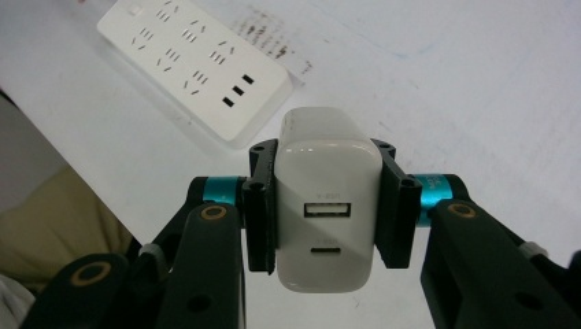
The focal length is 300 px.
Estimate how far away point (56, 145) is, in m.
0.327
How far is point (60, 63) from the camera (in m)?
0.350
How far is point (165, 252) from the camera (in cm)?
7.1
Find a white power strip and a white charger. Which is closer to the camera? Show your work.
White power strip: at (229, 84), depth: about 27.8 cm
White charger: at (328, 163), depth: about 8.7 cm
Compare the depths: 8.7 < 27.8
Closer to the camera: white charger
